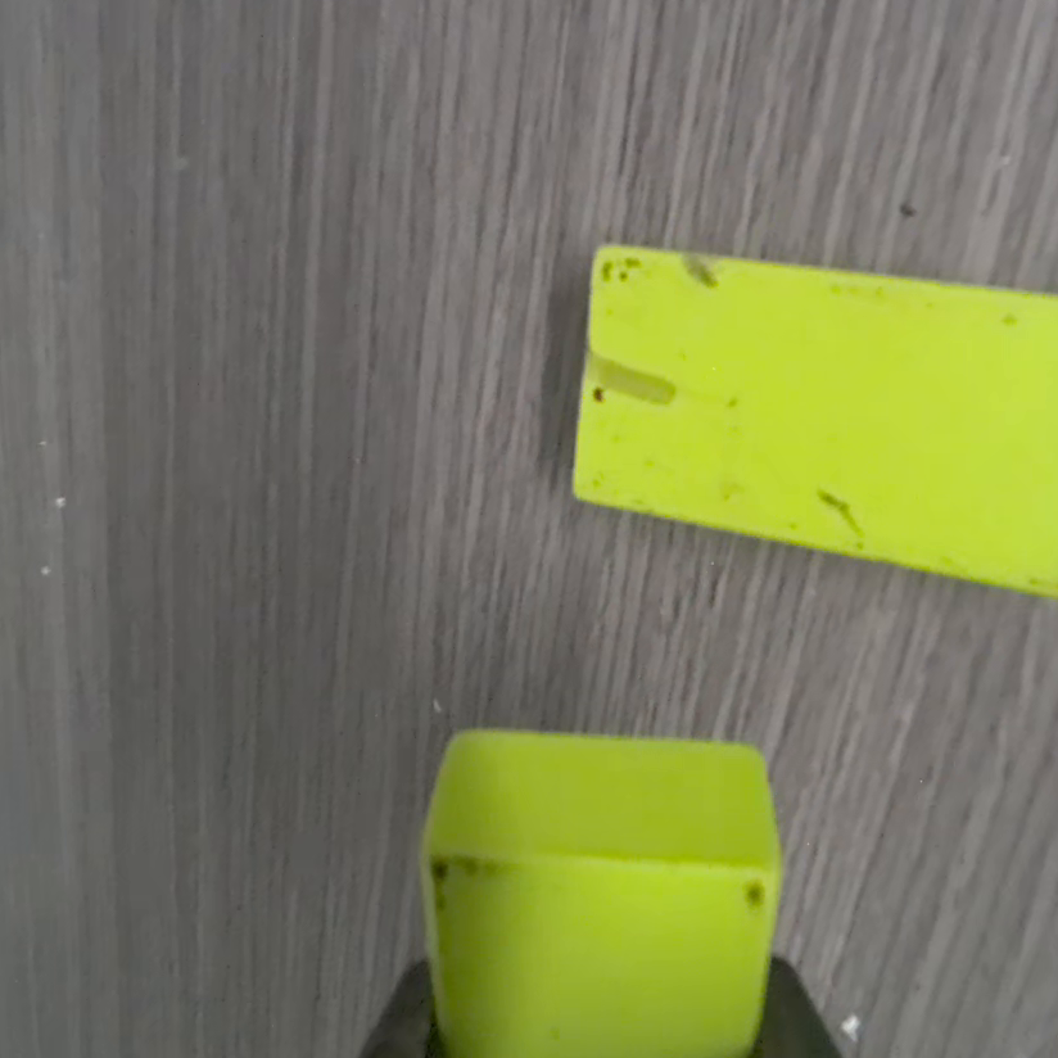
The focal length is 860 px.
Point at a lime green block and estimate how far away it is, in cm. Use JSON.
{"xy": [598, 848], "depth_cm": 7.1}
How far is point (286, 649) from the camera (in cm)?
15.4
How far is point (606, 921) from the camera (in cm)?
7.2
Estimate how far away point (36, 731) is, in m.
0.18
